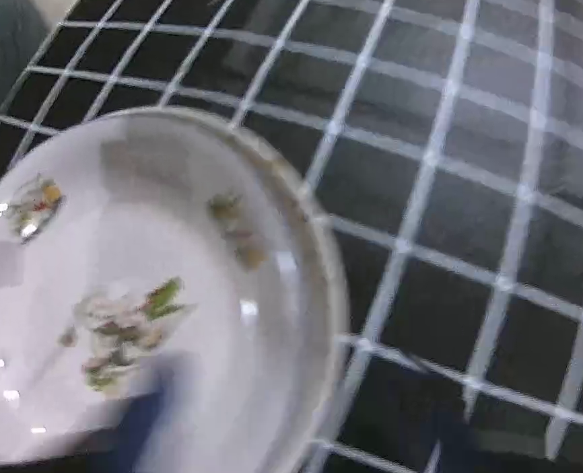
Query: Please tell me whether the point at (347, 348) or the point at (169, 16) is farther from the camera.
Result: Seen from the camera, of the point at (347, 348) and the point at (169, 16) the further one is the point at (169, 16).
Query: Let me know the depth of the point at (229, 319).
Result: The estimated depth of the point at (229, 319) from the camera is 6.4in.
Query: How far apart are the point at (525, 315) and the point at (229, 319) in real space, point to point?
Result: The 3D distance between the point at (525, 315) and the point at (229, 319) comes to 5.2in.
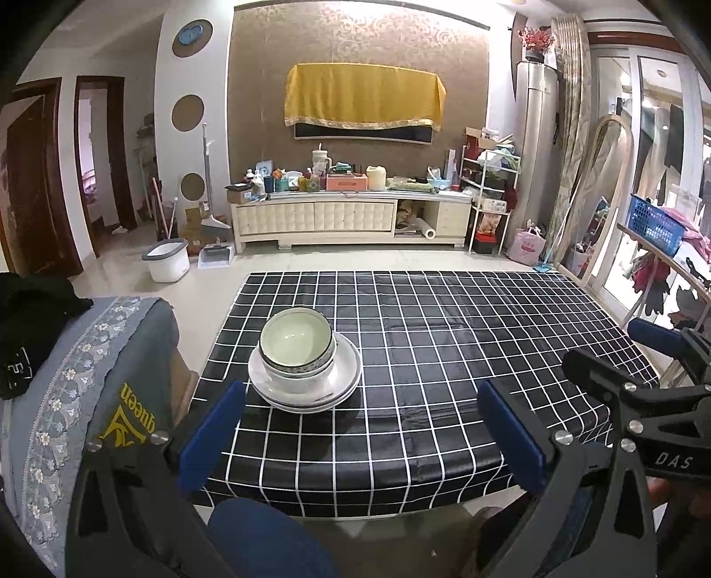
Query: Please tell me whether the point at (551, 251) or the point at (180, 317) is farther from the camera.
Result: Seen from the camera, of the point at (551, 251) and the point at (180, 317) the further one is the point at (551, 251).
Query: Let me know the depth of the point at (410, 113).
Result: The estimated depth of the point at (410, 113) from the camera is 66.3in.
Query: How far apart are the point at (413, 143) and the point at (325, 240) in real space, point to point?
Result: The 3D distance between the point at (413, 143) and the point at (325, 240) comes to 41.4in.
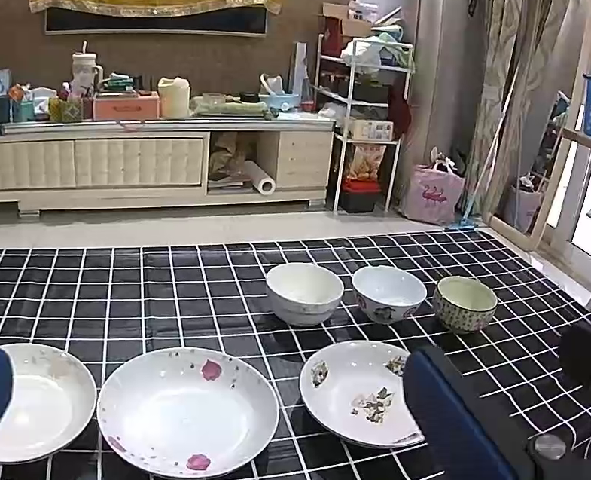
Query: Please tell me whether the point at (572, 116) or the point at (90, 308) is farther from the camera.
Result: Seen from the camera, of the point at (572, 116) and the point at (90, 308) the further one is the point at (572, 116).
Query: Let me know the depth of the point at (357, 181).
Result: The estimated depth of the point at (357, 181) from the camera is 87.7in.
Query: How far apart are the point at (572, 116) and the point at (188, 237) in real space, point to point?
Result: The 3D distance between the point at (572, 116) and the point at (188, 237) comes to 72.9in.
